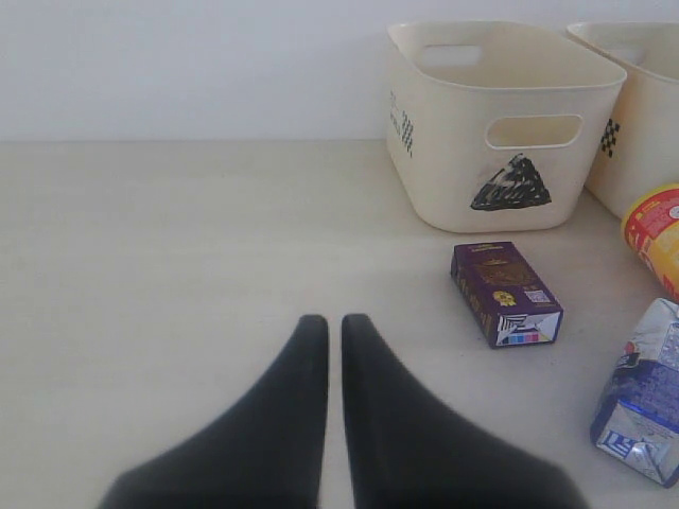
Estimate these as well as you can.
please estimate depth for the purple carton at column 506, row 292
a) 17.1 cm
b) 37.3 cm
b) 37.3 cm
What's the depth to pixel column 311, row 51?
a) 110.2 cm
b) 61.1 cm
b) 61.1 cm
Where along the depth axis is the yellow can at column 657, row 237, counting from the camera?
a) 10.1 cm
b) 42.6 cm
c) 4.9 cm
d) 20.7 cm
b) 42.6 cm
